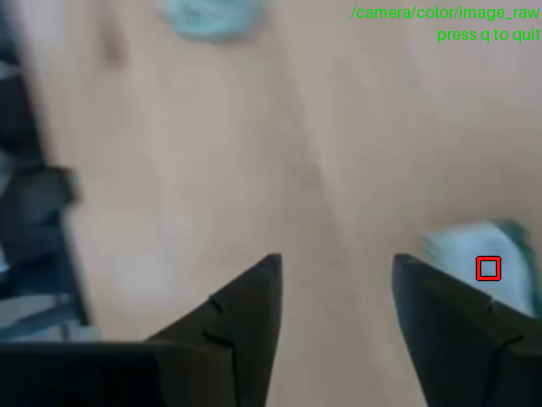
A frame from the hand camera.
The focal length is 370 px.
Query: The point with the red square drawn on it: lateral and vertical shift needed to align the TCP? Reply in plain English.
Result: 6.0 cm to the right and 1.5 cm down in the tool frame.
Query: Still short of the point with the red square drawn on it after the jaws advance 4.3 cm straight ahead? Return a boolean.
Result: false
